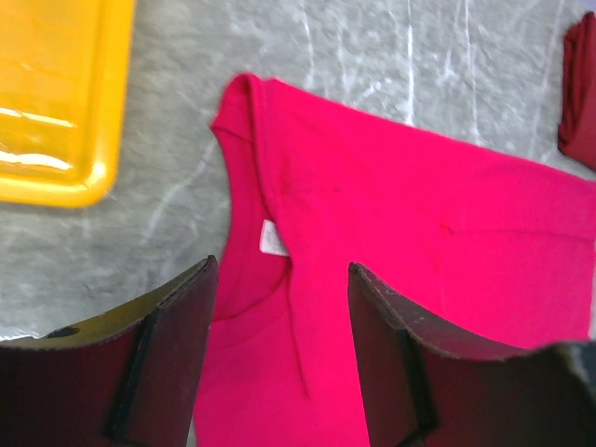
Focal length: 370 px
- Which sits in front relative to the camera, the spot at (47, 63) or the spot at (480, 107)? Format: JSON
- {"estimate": "spot at (47, 63)"}
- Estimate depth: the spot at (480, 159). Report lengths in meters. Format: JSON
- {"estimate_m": 0.420}
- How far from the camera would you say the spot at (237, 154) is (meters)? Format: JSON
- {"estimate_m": 0.270}
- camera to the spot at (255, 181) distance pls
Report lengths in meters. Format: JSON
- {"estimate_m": 0.277}
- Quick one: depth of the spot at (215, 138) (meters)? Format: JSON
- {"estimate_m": 0.266}
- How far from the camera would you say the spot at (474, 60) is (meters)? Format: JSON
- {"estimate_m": 0.423}
